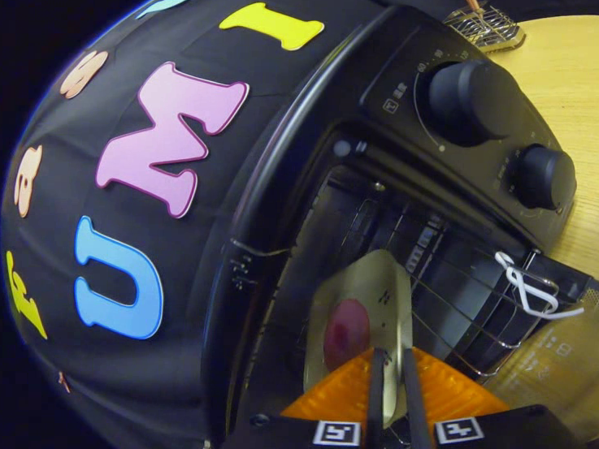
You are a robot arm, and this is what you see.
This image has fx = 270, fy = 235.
Prompt: Point 215,146 vs point 520,180: is the first one farther from the camera?
Response: Yes.

Prompt: Farther one, point 231,172 or point 535,220?
Response: Point 231,172.

Prompt: Is point 234,144 at less than 70 cm from the camera?
Response: Yes.

Prompt: Is the camera closer to point 163,297 than to point 578,169?
Response: No.

